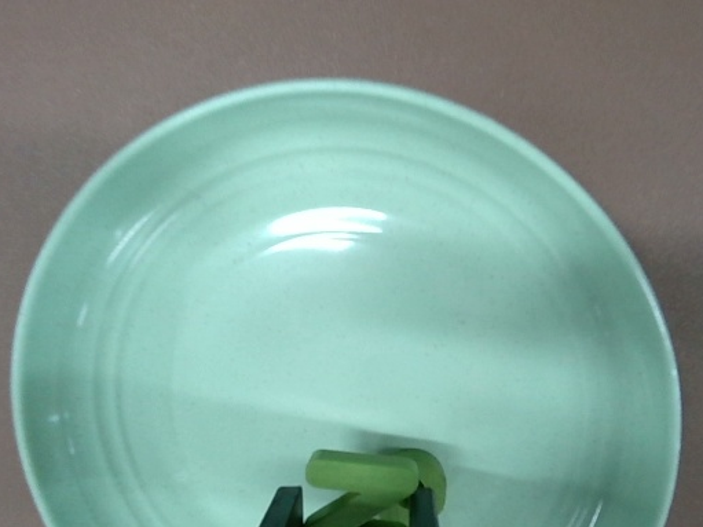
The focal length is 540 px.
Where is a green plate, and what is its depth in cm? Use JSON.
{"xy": [314, 264], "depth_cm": 17.0}
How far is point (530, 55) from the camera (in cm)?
15.4
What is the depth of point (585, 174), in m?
0.159
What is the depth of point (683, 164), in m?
0.155
